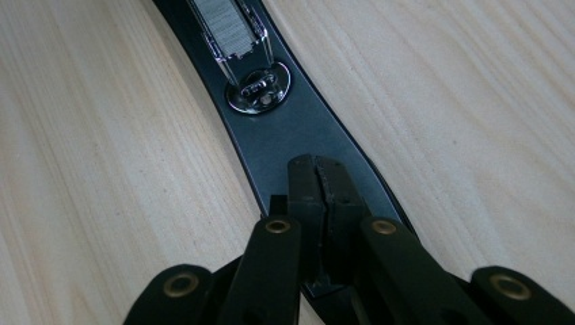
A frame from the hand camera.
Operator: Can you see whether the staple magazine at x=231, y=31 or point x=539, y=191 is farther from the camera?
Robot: Point x=539, y=191 is farther.
